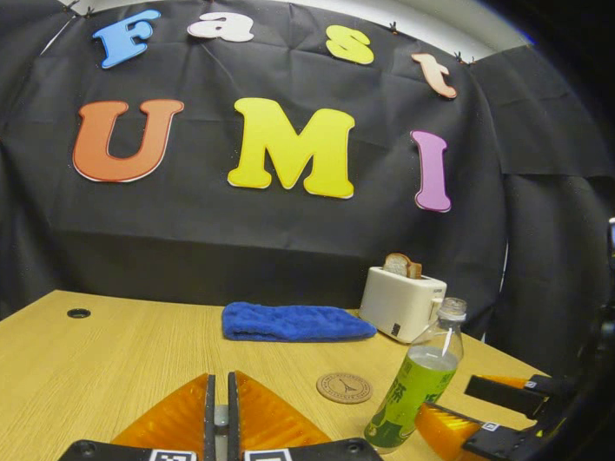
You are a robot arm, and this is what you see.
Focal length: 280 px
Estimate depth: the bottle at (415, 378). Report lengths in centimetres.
I'd say 20.5 centimetres.

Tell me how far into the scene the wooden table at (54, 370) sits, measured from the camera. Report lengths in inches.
Its depth is about 7.9 inches.

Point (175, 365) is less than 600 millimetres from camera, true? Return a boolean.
true

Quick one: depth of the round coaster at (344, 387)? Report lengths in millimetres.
Close to 348 millimetres.

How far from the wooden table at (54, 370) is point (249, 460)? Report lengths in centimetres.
Best guess: 36.3 centimetres.

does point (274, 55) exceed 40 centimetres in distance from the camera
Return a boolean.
true

